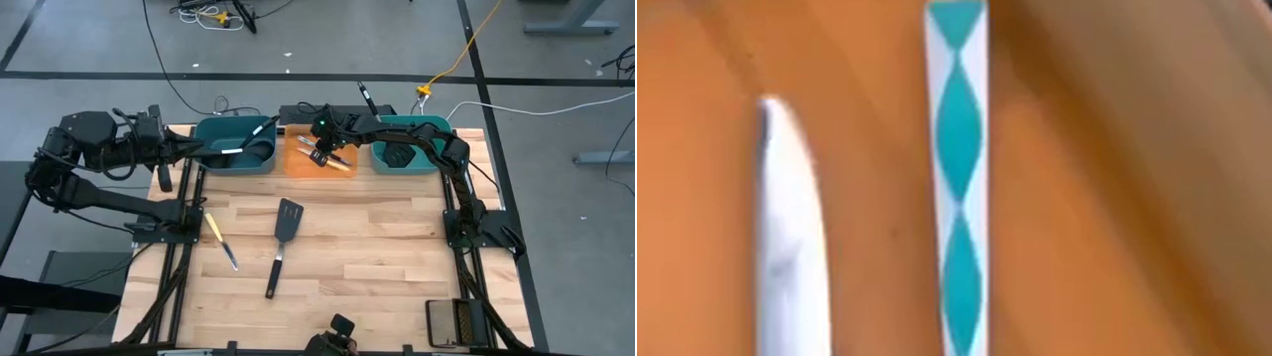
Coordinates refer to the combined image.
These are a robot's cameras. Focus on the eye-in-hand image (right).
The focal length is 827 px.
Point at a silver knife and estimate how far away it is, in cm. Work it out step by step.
Location: (788, 285)
Opposite edges: (757, 263), (826, 263)
Size in the image = 826 − 757 = 69 px
Real size ≈ 1.5 cm
Depth = focal length × real size ÷ size in the image = 827 × 1.5 ÷ 69 = 18.0 cm
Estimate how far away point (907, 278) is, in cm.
18.3
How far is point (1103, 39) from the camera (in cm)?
17.1
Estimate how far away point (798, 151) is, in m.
0.182
